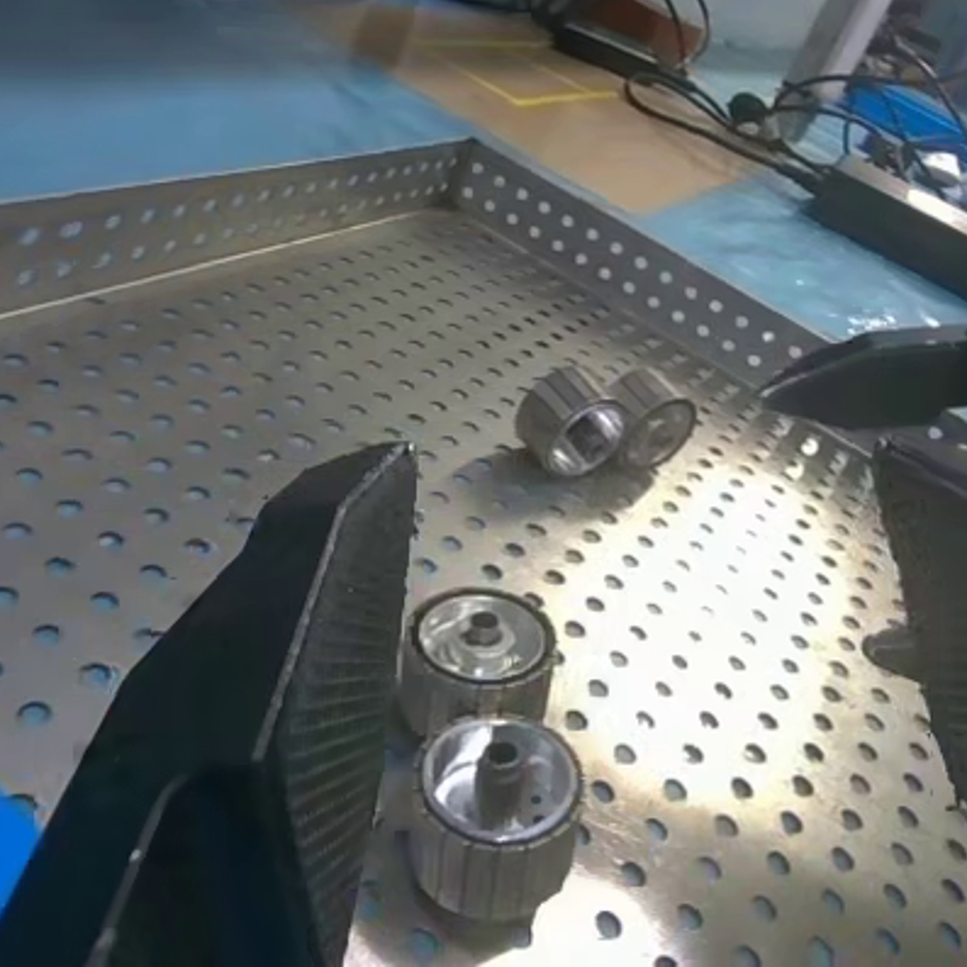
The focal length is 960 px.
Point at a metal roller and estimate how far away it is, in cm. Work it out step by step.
Pixel: (500, 785)
Endpoints: (485, 918), (506, 720)
Apparent size = √((506 − 485)² + (918 − 720)²) = 199 px
Physical size ≈ 3.8 cm
Distance = focal length × physical size ÷ apparent size = 960 × 3.8 ÷ 199 = 18.3 cm
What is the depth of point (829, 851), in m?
0.24
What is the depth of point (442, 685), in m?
0.21
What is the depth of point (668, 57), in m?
1.04
